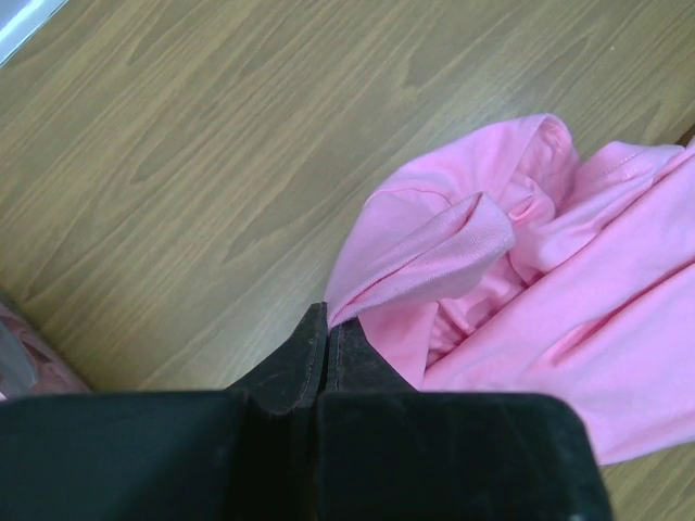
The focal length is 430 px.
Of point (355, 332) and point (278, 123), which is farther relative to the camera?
point (278, 123)

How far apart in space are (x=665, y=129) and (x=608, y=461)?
244 millimetres

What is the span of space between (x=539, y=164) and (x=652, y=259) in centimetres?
9.7

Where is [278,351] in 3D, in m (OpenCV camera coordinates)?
(-0.017, 0.020, 0.100)

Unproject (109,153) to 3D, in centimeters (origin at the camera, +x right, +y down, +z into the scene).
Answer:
(-18.5, -8.7, 32.4)

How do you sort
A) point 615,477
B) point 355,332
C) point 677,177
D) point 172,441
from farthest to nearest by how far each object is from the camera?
point 615,477 → point 677,177 → point 355,332 → point 172,441

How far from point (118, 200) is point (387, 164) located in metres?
0.206

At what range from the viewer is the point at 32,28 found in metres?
0.328

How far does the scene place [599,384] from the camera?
287mm

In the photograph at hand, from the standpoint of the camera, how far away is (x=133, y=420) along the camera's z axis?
33 millimetres

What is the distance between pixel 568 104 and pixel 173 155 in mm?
300

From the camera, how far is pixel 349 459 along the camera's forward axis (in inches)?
1.22

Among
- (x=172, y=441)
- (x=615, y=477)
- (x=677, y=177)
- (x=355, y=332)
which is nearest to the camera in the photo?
(x=172, y=441)

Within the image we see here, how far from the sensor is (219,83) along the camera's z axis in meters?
0.322

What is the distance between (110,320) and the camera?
320 mm

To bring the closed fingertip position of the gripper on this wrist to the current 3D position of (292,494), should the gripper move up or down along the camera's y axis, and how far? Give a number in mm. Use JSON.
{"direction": "down", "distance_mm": 17}

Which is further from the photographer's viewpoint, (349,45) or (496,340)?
(349,45)

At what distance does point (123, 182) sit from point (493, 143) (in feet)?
0.891

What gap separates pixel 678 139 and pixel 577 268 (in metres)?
0.138

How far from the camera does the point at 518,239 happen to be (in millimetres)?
281

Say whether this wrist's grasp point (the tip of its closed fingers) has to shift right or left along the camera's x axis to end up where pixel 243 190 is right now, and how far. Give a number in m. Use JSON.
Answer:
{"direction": "left", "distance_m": 0.075}

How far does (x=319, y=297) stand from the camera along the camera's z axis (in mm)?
316

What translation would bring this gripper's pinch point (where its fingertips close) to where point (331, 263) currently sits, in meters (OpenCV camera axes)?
(-0.008, -0.019, 0.167)

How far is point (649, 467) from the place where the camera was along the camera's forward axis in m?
0.305

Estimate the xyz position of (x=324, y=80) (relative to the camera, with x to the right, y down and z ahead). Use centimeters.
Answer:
(-2.0, -14.1, 32.0)

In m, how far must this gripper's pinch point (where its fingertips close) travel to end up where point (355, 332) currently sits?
0.038
